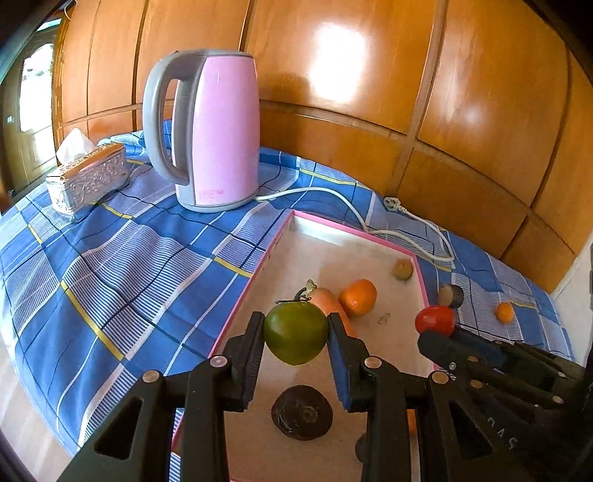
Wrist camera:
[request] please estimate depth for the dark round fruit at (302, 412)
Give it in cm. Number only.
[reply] 12.7
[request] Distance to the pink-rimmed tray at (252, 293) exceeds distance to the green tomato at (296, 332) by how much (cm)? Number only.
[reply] 10.8
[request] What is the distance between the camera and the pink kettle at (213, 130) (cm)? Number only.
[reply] 24.7
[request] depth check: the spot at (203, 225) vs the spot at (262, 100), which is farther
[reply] spot at (262, 100)
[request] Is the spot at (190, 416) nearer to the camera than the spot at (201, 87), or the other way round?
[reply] spot at (190, 416)
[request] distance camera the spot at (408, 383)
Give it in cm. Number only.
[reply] 6.8
